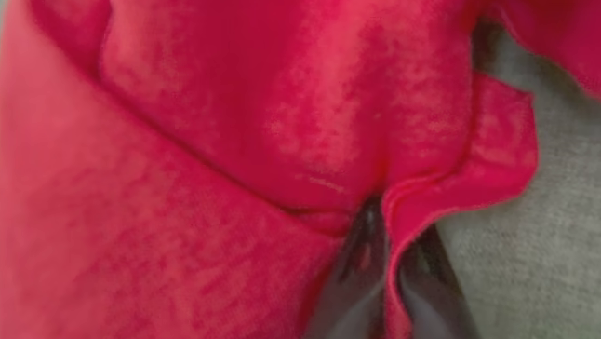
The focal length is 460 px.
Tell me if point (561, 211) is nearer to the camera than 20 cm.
yes
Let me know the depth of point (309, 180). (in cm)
around 8.9 cm
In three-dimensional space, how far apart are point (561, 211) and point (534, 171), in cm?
around 1.0 cm
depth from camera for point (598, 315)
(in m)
around 0.074 m
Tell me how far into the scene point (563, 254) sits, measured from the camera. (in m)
around 0.080 m
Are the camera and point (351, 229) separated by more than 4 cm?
yes
